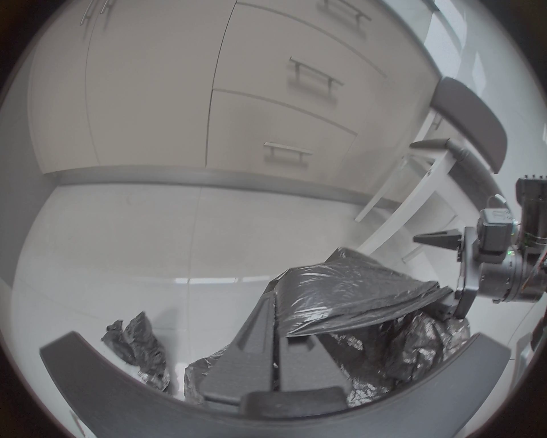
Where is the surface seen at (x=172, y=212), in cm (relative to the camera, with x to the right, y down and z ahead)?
(-31.0, -2.1, 40.0)

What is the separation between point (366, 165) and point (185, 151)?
655 mm

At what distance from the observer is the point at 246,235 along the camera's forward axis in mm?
429

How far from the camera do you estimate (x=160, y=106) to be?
0.245 meters

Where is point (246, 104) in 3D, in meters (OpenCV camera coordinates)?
(-0.067, -0.282, 0.304)

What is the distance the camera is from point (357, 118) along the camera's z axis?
37.1cm

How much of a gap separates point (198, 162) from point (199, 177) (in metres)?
0.106

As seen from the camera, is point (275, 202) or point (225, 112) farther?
point (275, 202)

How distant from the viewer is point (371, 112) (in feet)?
1.168

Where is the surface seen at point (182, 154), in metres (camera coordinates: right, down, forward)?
(-0.258, -0.184, 0.358)

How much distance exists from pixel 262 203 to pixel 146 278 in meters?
0.430

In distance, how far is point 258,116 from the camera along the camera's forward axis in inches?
13.11

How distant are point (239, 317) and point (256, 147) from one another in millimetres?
435

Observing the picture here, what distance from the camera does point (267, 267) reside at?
1.245ft

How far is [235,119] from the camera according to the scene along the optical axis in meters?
0.327

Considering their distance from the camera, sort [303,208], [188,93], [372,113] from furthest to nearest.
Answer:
[303,208] > [372,113] > [188,93]

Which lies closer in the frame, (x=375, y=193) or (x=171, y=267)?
(x=171, y=267)

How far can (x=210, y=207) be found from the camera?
0.459 m

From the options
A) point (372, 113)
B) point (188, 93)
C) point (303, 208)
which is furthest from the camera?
point (303, 208)

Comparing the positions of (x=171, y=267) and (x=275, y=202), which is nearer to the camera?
(x=171, y=267)

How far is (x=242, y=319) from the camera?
27.5cm

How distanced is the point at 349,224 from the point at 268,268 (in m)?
0.455

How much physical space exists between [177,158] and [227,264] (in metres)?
0.330
